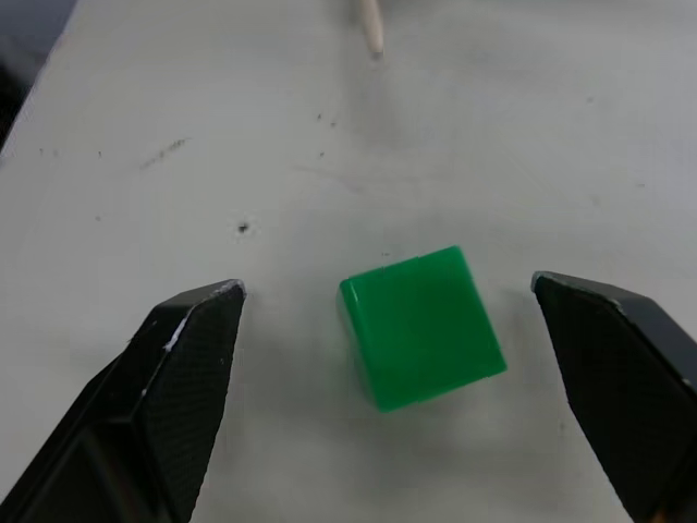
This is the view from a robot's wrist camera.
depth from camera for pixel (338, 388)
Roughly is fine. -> Around 10 cm.
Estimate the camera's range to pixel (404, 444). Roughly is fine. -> Around 10 cm.
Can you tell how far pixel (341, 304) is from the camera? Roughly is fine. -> Around 11 cm.
